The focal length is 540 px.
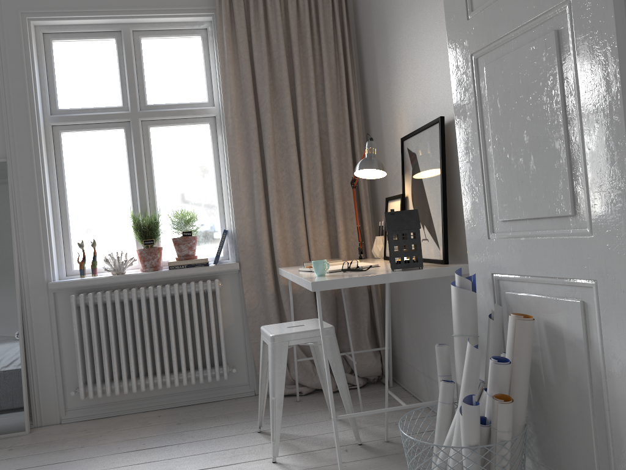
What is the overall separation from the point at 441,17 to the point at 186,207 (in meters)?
1.92

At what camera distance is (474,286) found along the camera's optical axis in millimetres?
1810

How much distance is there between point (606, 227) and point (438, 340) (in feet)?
4.61

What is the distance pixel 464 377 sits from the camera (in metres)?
1.51

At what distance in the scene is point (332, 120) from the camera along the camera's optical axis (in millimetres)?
3309

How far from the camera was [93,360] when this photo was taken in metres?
3.19

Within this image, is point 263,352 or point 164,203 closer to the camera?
point 263,352

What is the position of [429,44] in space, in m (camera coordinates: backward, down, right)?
(-2.41, -0.84, 0.52)

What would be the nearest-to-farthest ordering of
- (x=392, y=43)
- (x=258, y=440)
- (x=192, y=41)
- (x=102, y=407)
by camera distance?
(x=258, y=440) → (x=392, y=43) → (x=102, y=407) → (x=192, y=41)

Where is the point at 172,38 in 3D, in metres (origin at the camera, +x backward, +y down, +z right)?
(-3.42, -1.23, -0.89)

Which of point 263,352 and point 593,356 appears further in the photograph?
point 263,352

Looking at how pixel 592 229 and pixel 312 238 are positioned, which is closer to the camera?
pixel 592 229

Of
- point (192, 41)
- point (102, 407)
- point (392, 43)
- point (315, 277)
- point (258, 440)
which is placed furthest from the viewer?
point (192, 41)

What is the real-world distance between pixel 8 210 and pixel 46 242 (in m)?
0.27

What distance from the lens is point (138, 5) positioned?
3250 mm

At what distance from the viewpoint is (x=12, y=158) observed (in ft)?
10.2

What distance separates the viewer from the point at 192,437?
271cm

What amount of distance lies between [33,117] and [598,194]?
9.83 ft

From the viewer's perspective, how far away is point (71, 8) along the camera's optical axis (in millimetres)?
3181

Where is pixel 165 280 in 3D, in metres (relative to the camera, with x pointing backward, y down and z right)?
(-3.24, 0.28, -0.88)

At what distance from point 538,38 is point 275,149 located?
6.57ft

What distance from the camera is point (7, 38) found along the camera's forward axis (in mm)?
3120

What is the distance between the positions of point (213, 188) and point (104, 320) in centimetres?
103
